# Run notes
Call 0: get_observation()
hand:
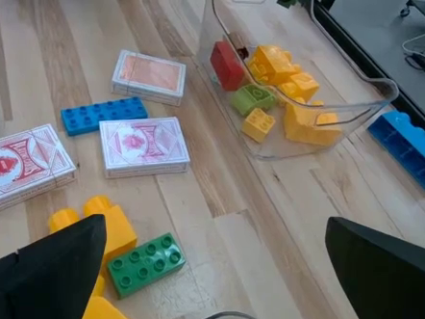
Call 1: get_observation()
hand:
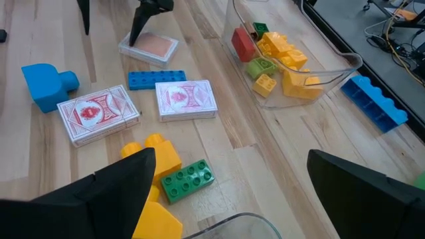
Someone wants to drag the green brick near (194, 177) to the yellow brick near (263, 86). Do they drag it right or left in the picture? Right
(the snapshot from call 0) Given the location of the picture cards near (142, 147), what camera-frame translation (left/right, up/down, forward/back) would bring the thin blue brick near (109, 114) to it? Right by 4.2 cm / down by 4.1 cm / back by 2.5 cm
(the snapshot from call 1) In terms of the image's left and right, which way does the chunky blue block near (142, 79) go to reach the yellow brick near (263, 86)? Right
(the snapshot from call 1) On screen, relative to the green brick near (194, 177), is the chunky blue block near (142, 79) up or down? Up
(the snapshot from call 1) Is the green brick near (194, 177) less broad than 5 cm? Yep
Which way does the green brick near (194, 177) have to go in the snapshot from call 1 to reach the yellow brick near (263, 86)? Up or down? Up
